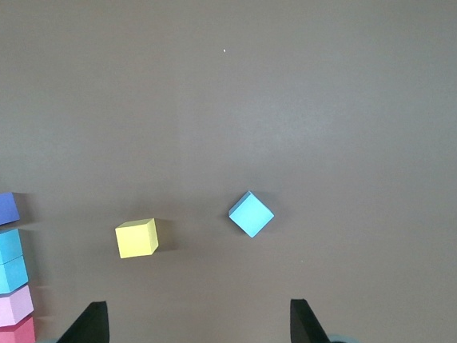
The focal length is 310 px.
Prompt: At what distance from the camera does the yellow block at (137, 237) appear in centimeters?
Response: 58.7

Prompt: Relative to the gripper, how far over to the left or right is the yellow block at (137, 237) in centimeters?
Response: left 14.3

Prompt: which way to nudge the arm for the light blue block at (248, 212), left or right
Response: right

Prompt: Quick check: fingertips to the light blue block at (248, 212), along the approach axis, how far in centimeters?
Response: 41.3

